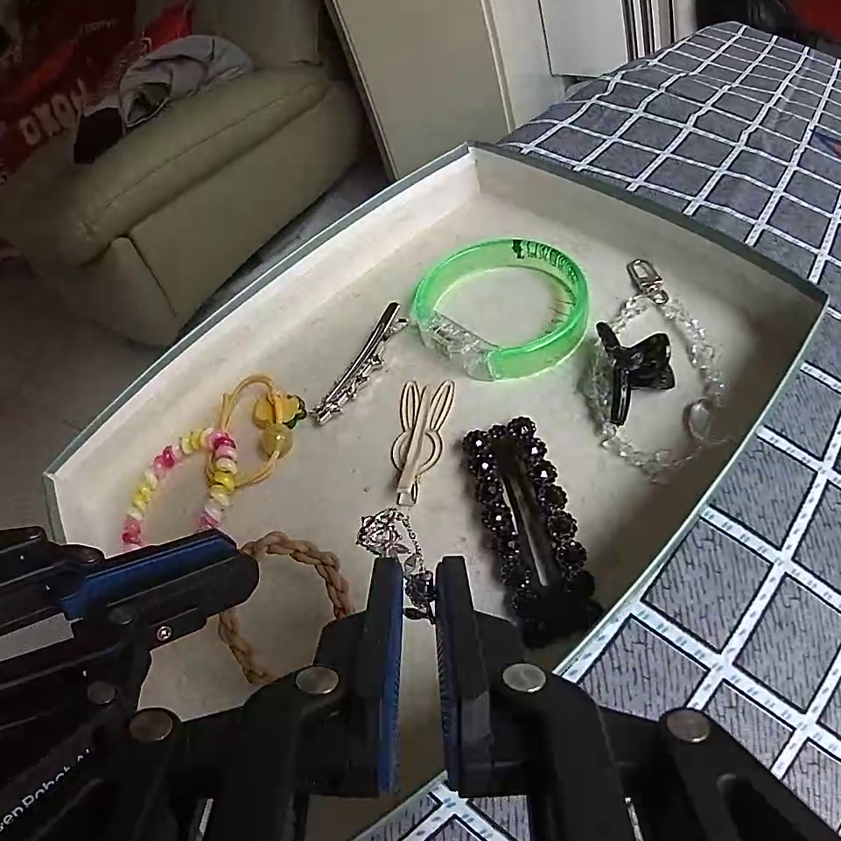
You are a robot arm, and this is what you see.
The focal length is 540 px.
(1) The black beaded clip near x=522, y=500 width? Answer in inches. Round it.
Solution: Probably around 1 in.
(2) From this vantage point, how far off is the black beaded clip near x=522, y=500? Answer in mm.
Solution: I'd say 179 mm.
